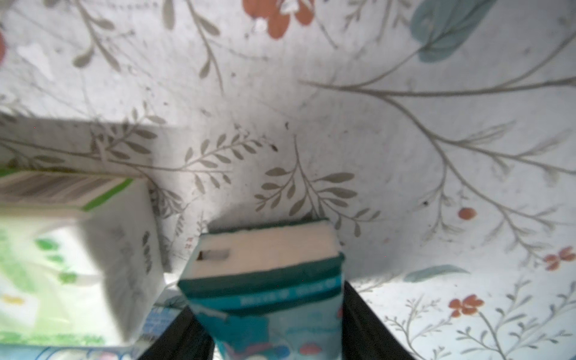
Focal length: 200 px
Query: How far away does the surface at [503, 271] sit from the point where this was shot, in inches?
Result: 4.1 in
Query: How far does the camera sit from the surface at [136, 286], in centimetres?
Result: 7.2 cm
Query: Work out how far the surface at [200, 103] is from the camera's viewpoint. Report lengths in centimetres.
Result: 6.5 cm
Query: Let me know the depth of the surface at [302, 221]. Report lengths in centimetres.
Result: 8.4 cm
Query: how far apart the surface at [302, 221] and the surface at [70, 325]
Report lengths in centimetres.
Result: 8.2 cm
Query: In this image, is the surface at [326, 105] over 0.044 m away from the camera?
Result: yes
